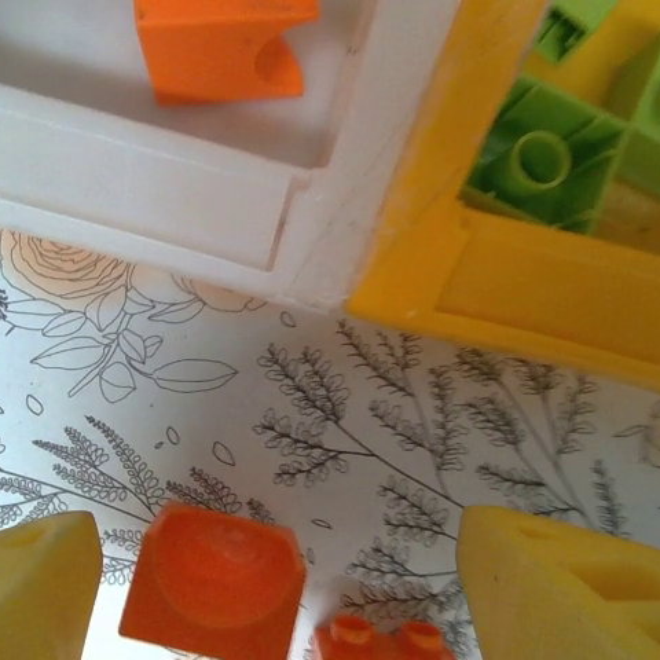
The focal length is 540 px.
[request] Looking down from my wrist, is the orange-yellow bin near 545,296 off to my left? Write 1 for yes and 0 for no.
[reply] 0
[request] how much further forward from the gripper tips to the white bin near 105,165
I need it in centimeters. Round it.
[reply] 3
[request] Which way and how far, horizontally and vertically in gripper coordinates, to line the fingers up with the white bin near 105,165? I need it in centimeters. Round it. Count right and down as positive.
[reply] -3, -6
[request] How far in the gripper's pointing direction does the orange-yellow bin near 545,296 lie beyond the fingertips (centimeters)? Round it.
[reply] 2
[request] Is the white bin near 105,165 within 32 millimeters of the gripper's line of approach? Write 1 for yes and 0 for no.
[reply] 0
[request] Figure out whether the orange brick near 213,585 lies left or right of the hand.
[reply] left
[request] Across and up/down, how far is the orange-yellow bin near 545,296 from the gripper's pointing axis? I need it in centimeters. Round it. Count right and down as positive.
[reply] 5, -4
